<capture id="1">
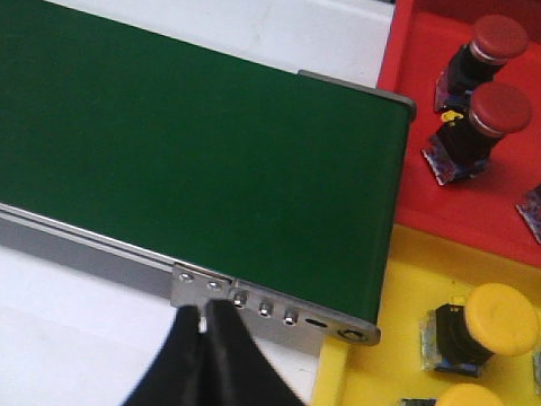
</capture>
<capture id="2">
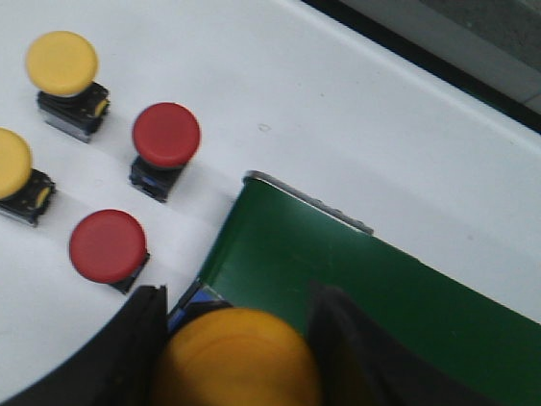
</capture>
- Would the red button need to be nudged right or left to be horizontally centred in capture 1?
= left
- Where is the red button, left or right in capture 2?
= left
